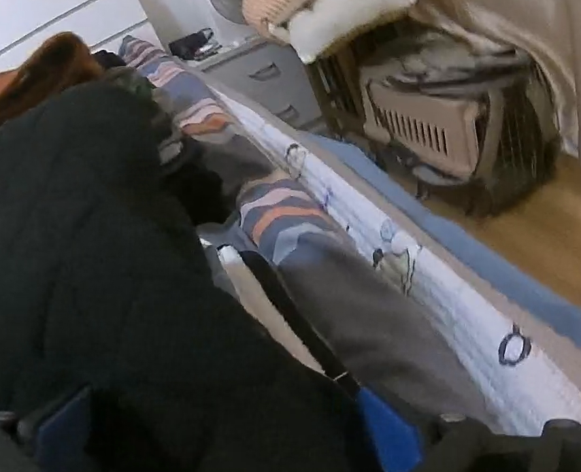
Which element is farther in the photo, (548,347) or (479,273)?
(479,273)

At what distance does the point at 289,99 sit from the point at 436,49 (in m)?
0.677

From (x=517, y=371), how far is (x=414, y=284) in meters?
0.107

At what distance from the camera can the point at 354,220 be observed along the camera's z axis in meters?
0.417

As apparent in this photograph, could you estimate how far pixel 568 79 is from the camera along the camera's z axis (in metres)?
0.880

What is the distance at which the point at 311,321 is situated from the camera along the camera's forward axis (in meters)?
0.303

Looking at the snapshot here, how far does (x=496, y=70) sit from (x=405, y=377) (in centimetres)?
87.2

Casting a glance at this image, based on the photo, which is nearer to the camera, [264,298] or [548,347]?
[548,347]

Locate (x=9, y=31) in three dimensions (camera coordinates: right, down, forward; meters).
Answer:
(-0.943, -0.730, 1.458)

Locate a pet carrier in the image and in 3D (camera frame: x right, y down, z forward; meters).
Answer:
(447,121), at (0.320, -0.233, 0.979)

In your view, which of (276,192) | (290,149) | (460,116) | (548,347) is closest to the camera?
(548,347)

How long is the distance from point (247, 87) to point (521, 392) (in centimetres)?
153.5

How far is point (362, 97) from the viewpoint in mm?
1269

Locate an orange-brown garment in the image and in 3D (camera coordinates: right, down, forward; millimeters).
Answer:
(18, 86), at (-246, -143, 406)

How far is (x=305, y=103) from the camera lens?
5.496ft

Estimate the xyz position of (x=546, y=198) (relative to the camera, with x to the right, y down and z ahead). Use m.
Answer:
(0.583, -0.092, 1.047)

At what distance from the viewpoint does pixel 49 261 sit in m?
0.181

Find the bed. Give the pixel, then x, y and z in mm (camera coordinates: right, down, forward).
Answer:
(406, 250), at (80, 9, 343)

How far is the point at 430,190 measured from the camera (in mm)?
1127

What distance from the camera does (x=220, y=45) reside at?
5.227 feet
